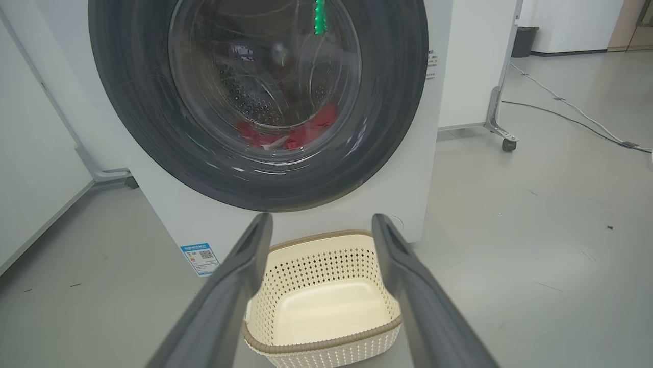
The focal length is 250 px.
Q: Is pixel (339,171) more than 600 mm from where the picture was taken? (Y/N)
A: N.
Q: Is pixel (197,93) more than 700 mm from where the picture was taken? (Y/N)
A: N.
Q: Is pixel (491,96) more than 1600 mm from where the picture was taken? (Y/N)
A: N.
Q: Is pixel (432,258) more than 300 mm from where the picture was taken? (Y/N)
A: Y.
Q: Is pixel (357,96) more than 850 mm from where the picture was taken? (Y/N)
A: N.
